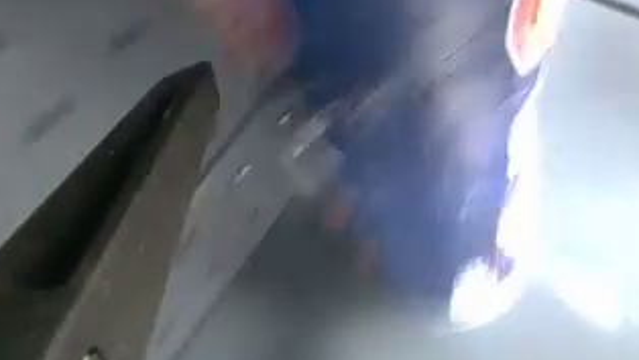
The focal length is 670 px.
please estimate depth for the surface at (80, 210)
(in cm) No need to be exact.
9 cm

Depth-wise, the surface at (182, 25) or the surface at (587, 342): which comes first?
the surface at (182, 25)

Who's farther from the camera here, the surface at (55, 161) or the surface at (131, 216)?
the surface at (55, 161)

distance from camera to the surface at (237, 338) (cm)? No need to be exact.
24 cm

